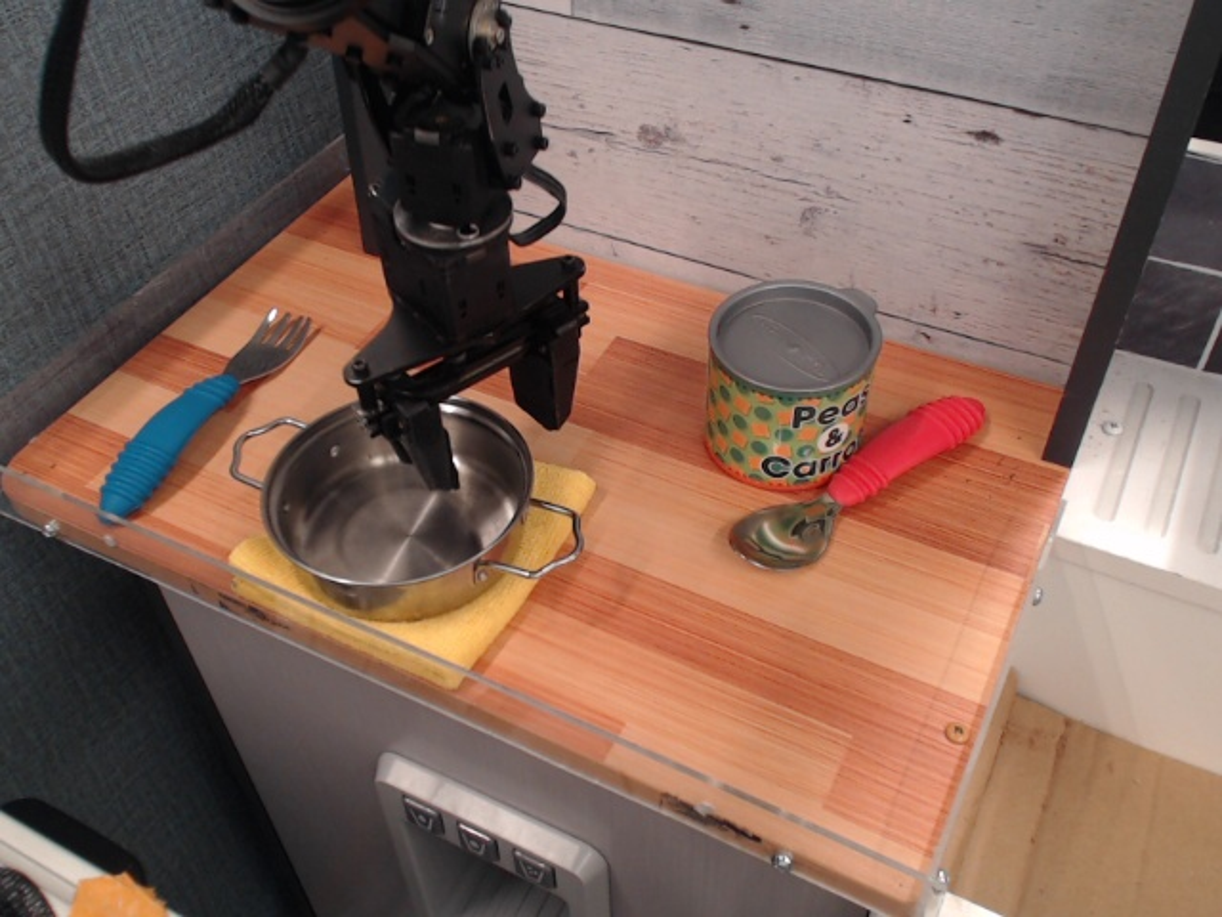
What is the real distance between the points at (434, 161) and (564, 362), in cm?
10.8
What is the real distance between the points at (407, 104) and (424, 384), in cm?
10.0
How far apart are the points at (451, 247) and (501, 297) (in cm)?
3.8
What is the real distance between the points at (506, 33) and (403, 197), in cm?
6.4
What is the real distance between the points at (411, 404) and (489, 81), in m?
0.12
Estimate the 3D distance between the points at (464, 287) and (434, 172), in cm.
4.4
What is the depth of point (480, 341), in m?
0.42
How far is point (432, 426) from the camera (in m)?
0.42
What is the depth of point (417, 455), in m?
0.43
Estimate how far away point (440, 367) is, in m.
0.43
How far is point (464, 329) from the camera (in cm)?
41.1
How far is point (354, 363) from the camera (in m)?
0.41
